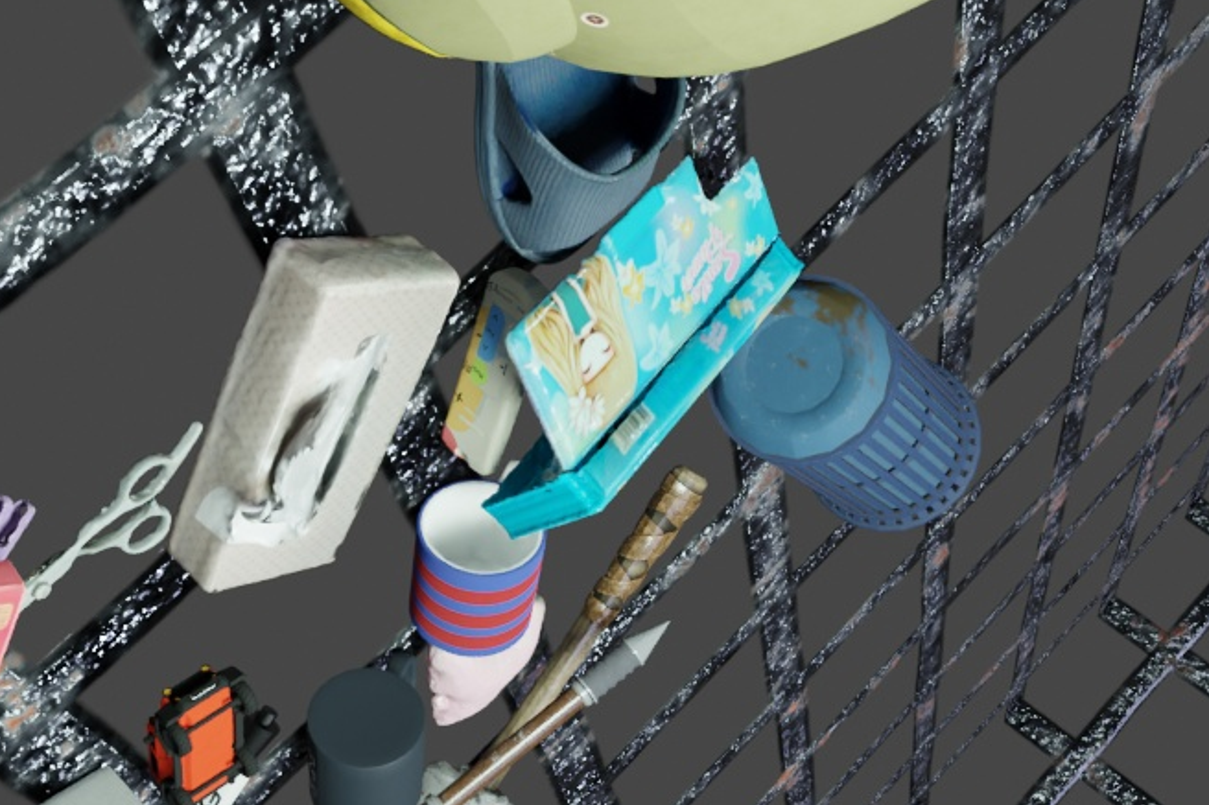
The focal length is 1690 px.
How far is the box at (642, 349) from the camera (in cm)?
93.7
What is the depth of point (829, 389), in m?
1.128
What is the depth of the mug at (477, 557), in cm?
101.0
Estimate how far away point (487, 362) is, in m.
0.910
